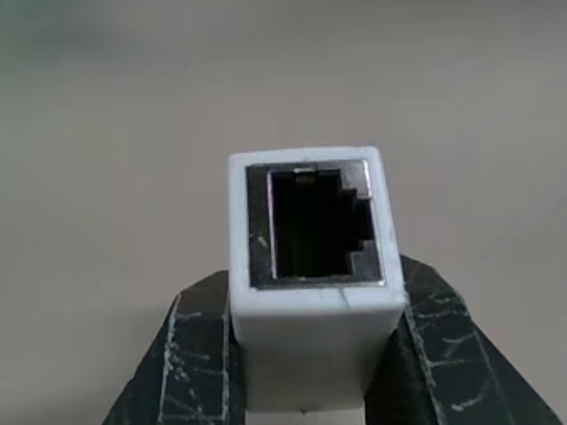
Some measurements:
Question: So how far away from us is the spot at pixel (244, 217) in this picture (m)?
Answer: 0.076 m or so.

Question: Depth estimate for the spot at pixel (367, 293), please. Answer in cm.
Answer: Looks like 7.1 cm.

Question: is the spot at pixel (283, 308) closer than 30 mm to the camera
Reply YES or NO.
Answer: NO

